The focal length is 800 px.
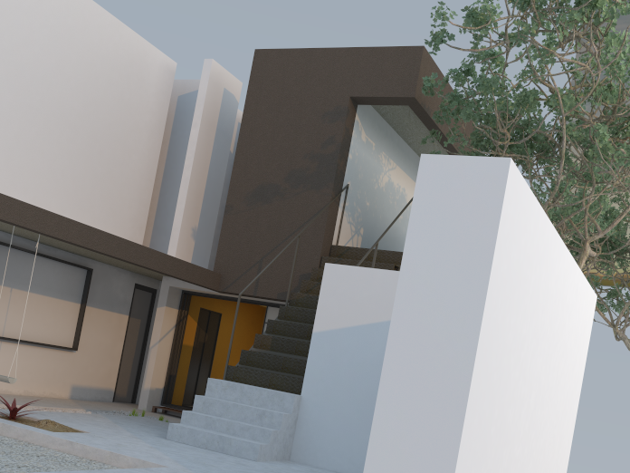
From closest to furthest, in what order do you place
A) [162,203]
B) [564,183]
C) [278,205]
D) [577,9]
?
[577,9] → [278,205] → [564,183] → [162,203]

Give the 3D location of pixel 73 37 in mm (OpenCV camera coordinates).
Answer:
(-3432, -2792, 11857)

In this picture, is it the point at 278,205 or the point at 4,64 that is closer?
the point at 4,64

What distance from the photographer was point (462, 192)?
4253 millimetres

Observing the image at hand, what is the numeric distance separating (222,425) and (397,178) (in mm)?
6634

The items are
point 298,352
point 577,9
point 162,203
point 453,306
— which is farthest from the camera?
point 162,203

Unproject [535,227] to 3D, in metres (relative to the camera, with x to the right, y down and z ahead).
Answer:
(1.34, -0.05, 4.92)

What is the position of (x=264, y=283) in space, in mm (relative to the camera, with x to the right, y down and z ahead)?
(-738, 684, 11769)

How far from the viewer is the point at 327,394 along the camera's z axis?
8.63 meters

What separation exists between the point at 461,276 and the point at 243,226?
821 cm

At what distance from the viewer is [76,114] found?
11978 millimetres

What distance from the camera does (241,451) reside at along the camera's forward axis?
8072 mm

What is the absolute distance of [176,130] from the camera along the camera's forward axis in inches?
573

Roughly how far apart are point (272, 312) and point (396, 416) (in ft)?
27.7

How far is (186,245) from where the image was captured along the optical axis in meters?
13.2

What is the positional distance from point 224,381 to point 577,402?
3.86 m

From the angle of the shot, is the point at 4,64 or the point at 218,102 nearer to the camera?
the point at 4,64

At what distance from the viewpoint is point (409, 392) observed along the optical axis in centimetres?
411

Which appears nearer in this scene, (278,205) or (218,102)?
(278,205)

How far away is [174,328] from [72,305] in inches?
68.4

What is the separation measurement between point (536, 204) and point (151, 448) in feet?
14.7

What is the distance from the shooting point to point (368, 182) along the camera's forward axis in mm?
12789

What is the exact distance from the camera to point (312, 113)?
39.7 ft
